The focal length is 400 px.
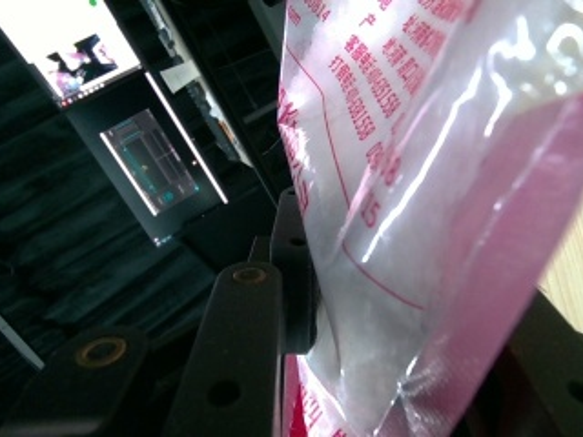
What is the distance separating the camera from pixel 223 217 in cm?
188.1

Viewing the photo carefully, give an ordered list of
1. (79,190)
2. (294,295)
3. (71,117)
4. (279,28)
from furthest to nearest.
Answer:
(79,190), (71,117), (279,28), (294,295)

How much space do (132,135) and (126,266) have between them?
80.7cm

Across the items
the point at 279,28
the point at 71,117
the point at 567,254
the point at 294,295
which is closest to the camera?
the point at 294,295

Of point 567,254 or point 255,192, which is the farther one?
point 255,192

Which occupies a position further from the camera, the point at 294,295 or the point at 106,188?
the point at 106,188

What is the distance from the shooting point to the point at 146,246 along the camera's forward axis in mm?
2229

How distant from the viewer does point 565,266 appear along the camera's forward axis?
0.328 metres

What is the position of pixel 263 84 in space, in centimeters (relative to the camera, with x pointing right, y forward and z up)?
(-13.3, 194.3, 65.2)

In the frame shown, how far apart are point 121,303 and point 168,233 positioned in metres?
0.675

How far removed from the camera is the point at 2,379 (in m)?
2.188

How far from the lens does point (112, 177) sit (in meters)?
1.774

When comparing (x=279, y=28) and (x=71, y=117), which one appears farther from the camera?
(x=71, y=117)

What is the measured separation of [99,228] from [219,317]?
2.324 metres

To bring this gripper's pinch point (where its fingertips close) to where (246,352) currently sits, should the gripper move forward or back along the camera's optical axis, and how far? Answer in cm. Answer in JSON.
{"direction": "back", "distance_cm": 5.1}

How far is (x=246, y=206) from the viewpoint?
1.894 m

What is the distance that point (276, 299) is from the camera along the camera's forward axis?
0.233ft

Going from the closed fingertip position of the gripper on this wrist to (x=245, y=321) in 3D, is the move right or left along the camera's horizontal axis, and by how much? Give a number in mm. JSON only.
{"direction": "left", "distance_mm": 28}

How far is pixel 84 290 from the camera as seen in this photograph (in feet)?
7.230

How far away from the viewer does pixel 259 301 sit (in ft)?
0.233

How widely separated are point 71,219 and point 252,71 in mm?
1197

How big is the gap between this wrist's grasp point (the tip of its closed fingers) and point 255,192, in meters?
1.778

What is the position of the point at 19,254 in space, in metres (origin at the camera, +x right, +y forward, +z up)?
(-1.370, 2.118, -0.180)

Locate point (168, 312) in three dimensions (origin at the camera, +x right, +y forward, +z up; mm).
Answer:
(-691, 2312, -533)

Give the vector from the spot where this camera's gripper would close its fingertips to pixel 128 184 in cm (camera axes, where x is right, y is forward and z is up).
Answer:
(-72.3, 167.6, 14.9)

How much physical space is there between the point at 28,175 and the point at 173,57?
1038 mm

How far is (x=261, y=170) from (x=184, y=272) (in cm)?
123.6
